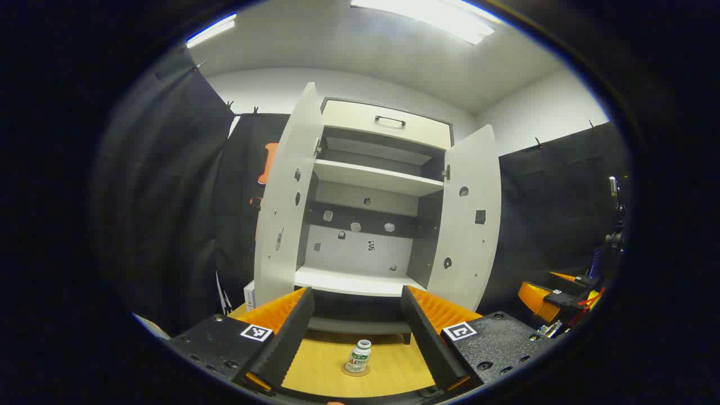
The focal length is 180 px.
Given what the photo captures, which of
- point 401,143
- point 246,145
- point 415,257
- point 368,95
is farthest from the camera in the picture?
point 368,95

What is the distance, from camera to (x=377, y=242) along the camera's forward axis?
813 millimetres

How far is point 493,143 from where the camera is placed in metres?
0.330

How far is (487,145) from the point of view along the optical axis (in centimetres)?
35.3

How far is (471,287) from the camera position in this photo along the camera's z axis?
322mm

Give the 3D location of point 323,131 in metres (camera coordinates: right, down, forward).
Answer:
(-0.143, -0.320, 0.640)

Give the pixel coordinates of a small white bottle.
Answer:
(359,356)

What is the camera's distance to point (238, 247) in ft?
2.863

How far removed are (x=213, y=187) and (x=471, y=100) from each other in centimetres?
279.6

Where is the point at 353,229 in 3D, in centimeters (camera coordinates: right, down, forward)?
(-2.8, 13.3, 80.9)

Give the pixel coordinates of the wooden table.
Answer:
(321, 365)

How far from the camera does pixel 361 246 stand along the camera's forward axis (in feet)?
2.640

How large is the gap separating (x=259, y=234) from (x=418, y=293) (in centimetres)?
27.3

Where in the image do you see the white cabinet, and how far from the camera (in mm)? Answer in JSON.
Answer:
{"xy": [371, 174], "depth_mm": 620}

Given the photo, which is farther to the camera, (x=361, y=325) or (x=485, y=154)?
(x=361, y=325)

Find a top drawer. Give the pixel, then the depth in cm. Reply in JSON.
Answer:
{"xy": [388, 121], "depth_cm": 60.0}

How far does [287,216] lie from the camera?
1.333 feet

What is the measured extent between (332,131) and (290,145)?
0.342 m

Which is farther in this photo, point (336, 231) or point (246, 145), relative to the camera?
point (246, 145)

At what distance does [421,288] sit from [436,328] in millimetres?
608

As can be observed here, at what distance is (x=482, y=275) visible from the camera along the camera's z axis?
298 millimetres
